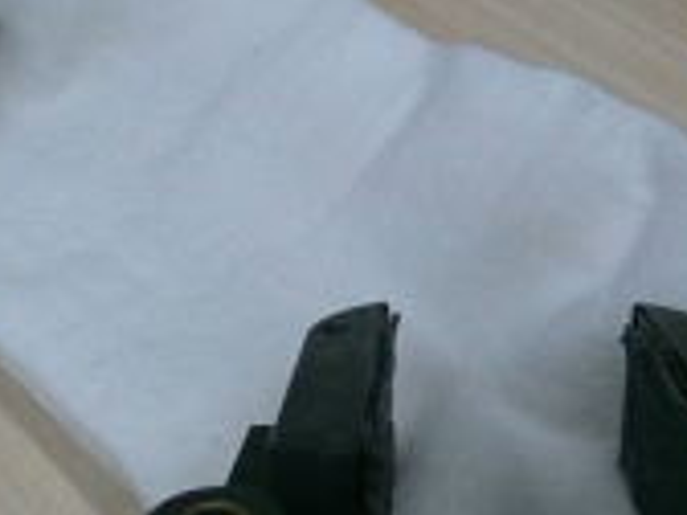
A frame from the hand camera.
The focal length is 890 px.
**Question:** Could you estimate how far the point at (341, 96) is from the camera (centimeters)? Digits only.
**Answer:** 13.2

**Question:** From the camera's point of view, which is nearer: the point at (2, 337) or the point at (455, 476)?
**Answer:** point at (455, 476)

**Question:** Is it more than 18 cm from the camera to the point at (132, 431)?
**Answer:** No

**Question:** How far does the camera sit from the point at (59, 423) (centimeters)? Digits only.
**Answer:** 12.7

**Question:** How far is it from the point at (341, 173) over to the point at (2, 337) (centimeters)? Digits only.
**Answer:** 5.4

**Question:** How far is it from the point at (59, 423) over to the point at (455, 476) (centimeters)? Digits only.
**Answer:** 6.3

